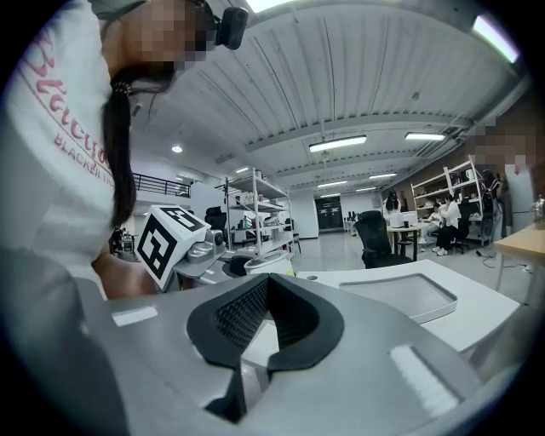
The spot at (299, 194) sits deeper in the scene than the spot at (310, 100), by 3.69 metres.
The spot at (237, 144) sits deeper in the scene than the spot at (207, 261), by 2.08 metres.
The spot at (285, 148) sits deeper in the scene than the spot at (324, 111), by 1.10 metres.
Along the camera's viewing axis, the spot at (365, 164) is 3.65 metres out.
